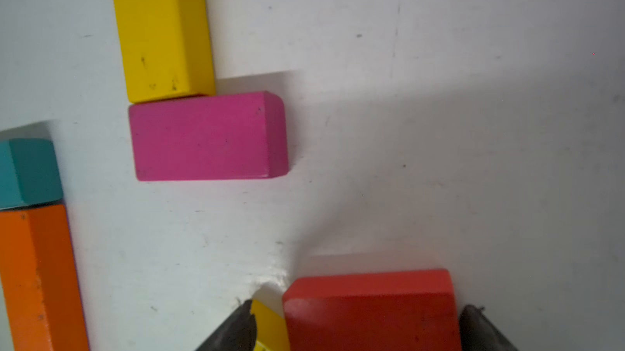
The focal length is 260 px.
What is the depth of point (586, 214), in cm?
8.6
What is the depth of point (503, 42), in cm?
8.4
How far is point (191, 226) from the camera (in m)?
0.118
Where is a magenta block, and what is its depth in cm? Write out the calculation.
Pixel: (198, 138)
Endpoints: (132, 145), (285, 133)
Size in the image = sqrt((285 - 132)**2 + (145 - 133)**2) = 153 px
Physical size ~ 6.1 cm
Distance = focal length * physical size / size in the image = 260 * 6.1 / 153 = 10.4 cm
